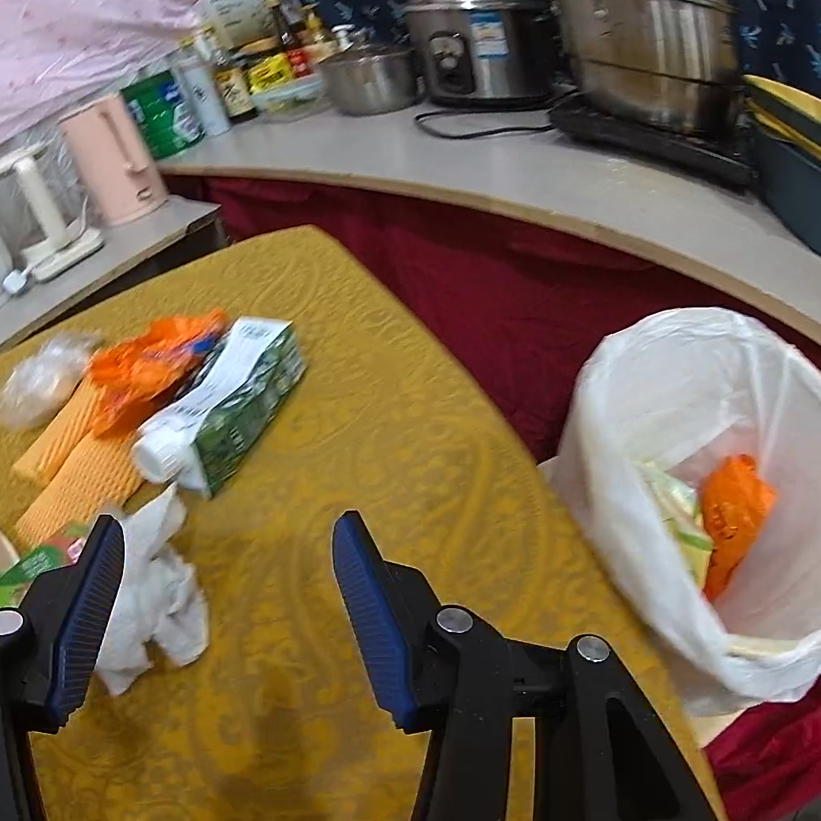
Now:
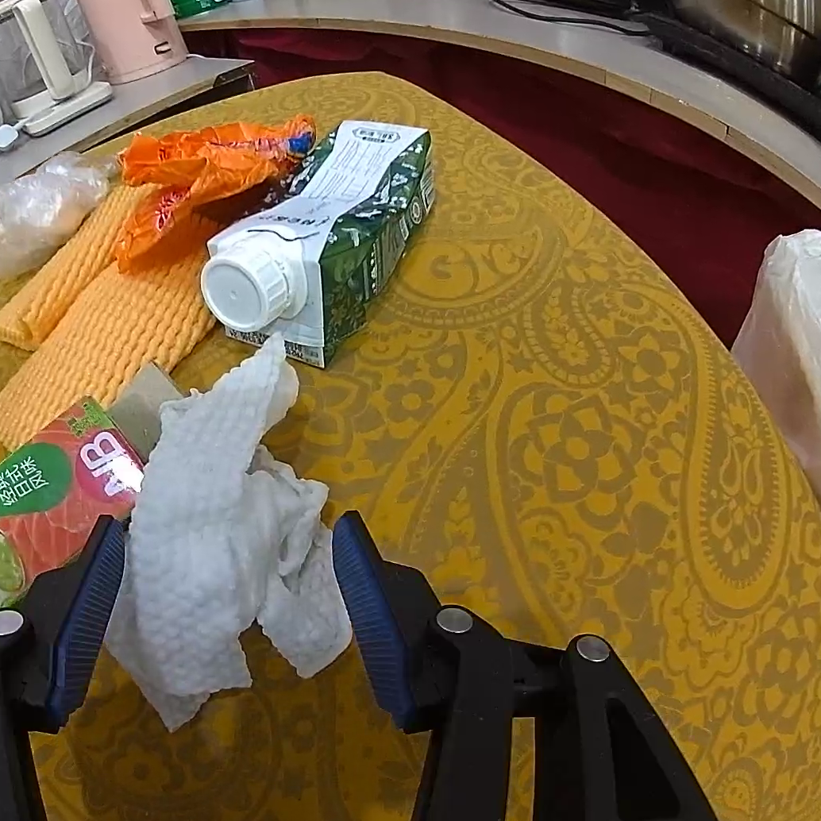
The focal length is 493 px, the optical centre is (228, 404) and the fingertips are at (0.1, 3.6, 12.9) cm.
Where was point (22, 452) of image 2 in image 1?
[38, 549]
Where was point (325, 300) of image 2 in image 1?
[202, 462]
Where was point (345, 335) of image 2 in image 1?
[223, 478]
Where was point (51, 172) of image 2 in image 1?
[49, 354]
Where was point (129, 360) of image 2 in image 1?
[100, 496]
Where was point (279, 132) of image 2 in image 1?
[196, 330]
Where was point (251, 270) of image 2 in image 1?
[154, 451]
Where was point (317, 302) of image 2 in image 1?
[195, 465]
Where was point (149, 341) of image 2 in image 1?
[111, 484]
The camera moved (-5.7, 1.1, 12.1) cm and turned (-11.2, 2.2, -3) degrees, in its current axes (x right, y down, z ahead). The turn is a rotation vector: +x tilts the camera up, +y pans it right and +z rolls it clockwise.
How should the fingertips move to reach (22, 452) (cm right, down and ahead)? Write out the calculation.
Same point in image 1: (38, 549)
Lens distortion: too large to triangulate
Estimated depth ~ 14.0 cm
Right of the camera ~ -6.3 cm
Down from the camera ~ 1.5 cm
Offset = (right, down, depth) - fingertips = (-6.3, 1.5, 14.0) - (0.1, 3.6, 12.9) = (-6.4, -2.1, 1.1) cm
Between the fingers? no
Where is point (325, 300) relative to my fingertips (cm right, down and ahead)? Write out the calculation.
Same point in image 1: (202, 462)
Lens distortion: small
Without the rotation = (202, 462) rotated by (11.2, -2.2, 3) degrees = (183, 363)
Disparity in x = 183 - 325 = -142 px
Pixels from centre = 183 - 228 = -45 px
Depth = (focal length * move right - pixels from centre * move ahead) / disparity = (493 * (-5.7) - (-45) * 12.1) / (-142) = (-2810.1 - (-544.5)) / (-142) = -2265.6 / (-142) = 16.0 cm
Right of the camera = (x - centre x) * depth / focal length = (325 - 228) * 16.0 / 493 = 3.1 cm
Down from the camera = (y - centre y) * depth / focal length = (300 - 404) * 16.0 / 493 = -3.4 cm
Offset = (right, down, depth) - fingertips = (3.1, -3.4, 16.0) - (0.1, 3.6, 12.9) = (3.0, -7.0, 3.1) cm
Between the fingers? no
